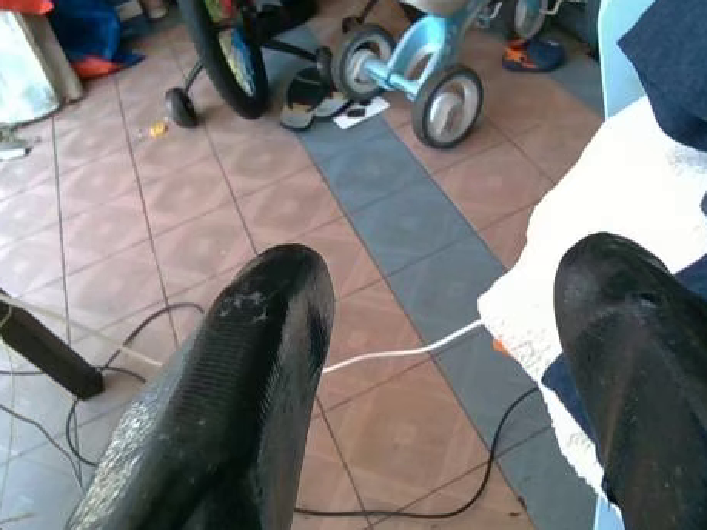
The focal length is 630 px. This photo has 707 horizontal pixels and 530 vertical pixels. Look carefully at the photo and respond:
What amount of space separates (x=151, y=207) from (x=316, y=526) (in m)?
0.828

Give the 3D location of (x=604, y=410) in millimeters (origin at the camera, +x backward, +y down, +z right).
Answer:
(-85, 20, 34)

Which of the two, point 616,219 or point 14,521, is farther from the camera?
point 14,521

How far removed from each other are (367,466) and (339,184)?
613 mm

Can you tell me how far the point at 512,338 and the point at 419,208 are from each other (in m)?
0.905

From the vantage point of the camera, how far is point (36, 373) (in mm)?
1192

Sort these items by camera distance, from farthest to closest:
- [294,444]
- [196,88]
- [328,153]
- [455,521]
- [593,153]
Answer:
1. [196,88]
2. [328,153]
3. [455,521]
4. [593,153]
5. [294,444]

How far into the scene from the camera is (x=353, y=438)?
3.190 ft

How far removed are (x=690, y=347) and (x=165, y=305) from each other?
1.238m

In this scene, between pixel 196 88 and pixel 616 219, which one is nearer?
pixel 616 219

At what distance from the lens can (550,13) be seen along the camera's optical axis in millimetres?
1395

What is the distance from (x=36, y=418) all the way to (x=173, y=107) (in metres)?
0.772

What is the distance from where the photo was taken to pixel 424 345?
1.038 metres

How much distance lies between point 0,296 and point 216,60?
24.29 inches

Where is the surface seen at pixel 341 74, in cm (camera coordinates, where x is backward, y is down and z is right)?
(-142.6, -43.1, -2.7)

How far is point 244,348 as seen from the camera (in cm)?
6.9

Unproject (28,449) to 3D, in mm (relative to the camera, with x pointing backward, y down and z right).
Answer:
(-1110, 304, -536)

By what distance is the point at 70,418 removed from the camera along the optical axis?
3.695ft

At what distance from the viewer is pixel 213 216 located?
1371 mm

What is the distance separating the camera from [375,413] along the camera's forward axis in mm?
989

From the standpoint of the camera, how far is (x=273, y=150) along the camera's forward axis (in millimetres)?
1469

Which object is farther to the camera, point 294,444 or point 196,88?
point 196,88

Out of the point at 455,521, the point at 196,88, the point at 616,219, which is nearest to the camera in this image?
the point at 616,219
